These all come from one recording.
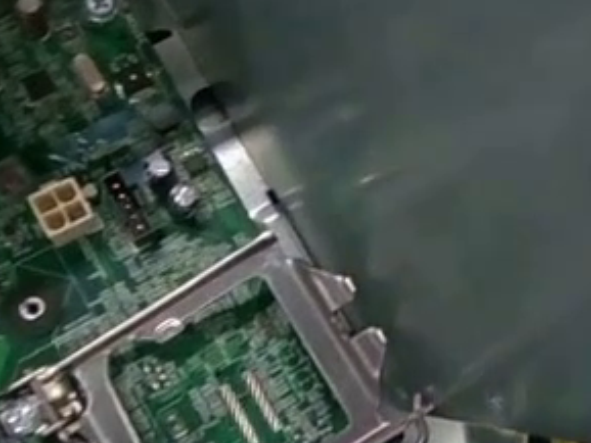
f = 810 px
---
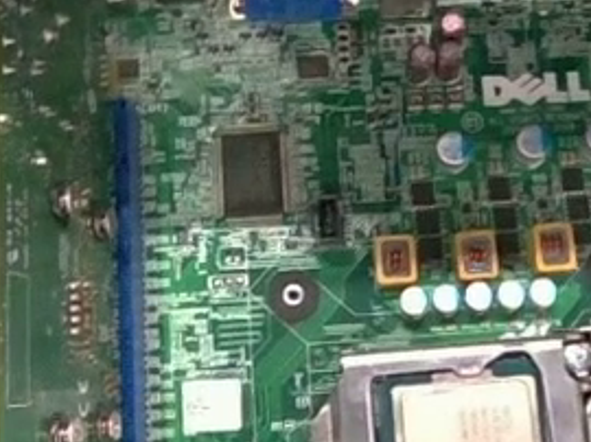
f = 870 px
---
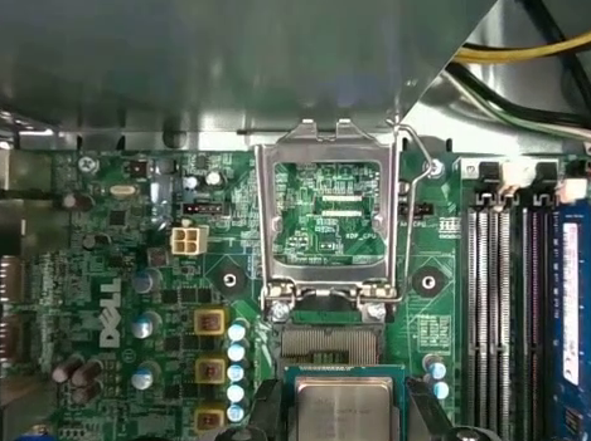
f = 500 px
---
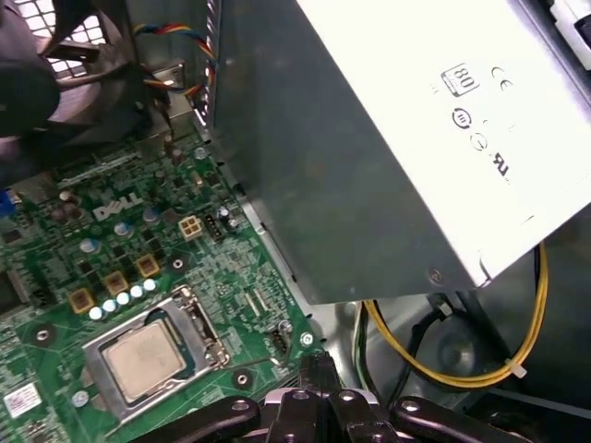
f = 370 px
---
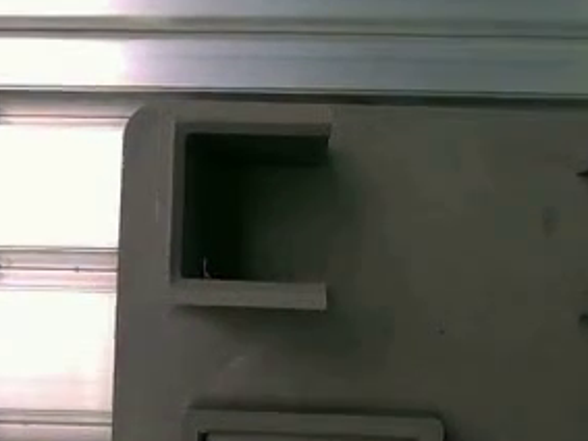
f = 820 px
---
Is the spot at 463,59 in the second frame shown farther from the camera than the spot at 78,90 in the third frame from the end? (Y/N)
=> Y
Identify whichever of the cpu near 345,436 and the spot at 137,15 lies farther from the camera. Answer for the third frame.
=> the cpu near 345,436
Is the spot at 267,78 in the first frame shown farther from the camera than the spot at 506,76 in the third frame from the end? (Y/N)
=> N
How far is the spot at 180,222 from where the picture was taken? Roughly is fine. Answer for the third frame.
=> about 19 centimeters
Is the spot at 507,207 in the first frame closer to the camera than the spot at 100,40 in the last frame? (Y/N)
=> Y
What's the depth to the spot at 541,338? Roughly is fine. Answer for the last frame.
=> about 19 centimeters
